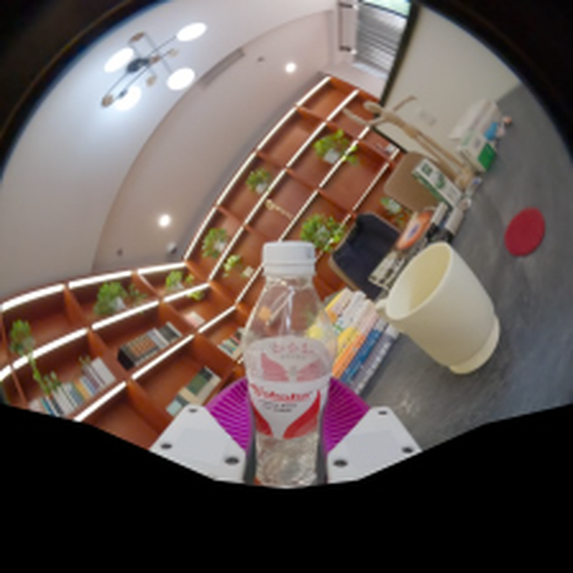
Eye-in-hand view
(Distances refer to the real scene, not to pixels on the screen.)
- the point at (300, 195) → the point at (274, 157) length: 0.60 m
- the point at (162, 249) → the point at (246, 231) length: 1.05 m
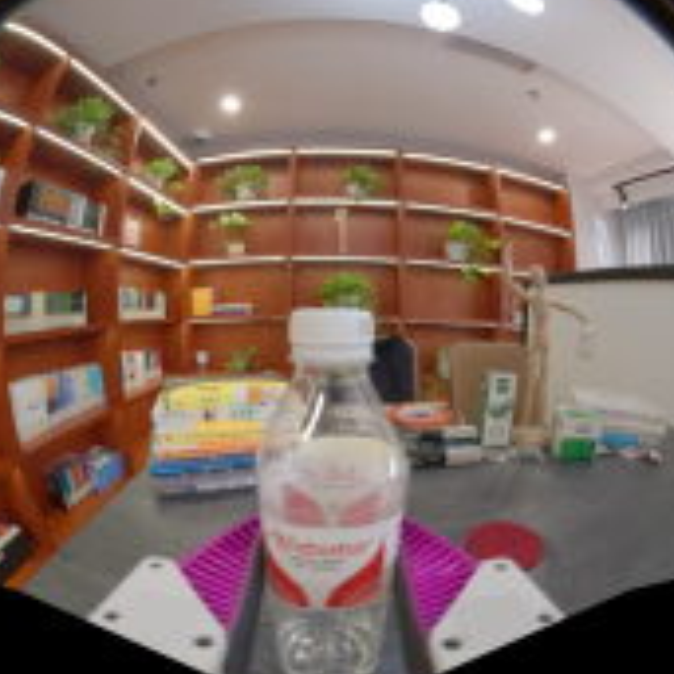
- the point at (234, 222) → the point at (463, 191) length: 1.82 m
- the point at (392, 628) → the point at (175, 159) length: 2.93 m
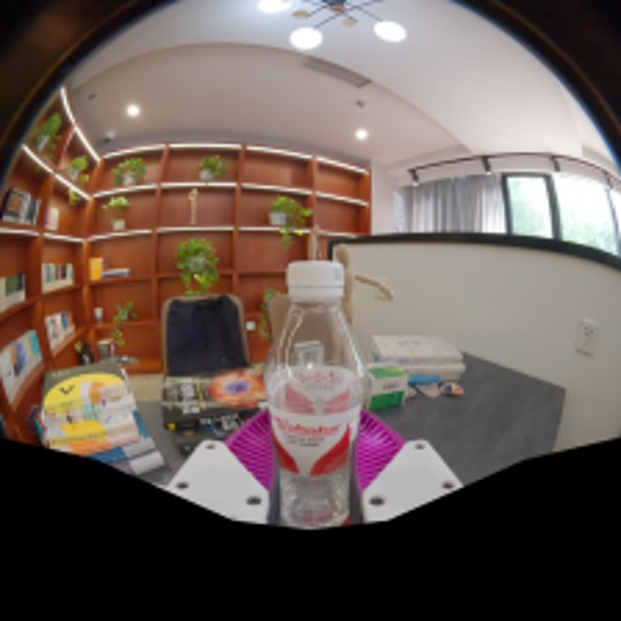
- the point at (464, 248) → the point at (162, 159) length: 2.48 m
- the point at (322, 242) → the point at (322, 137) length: 1.21 m
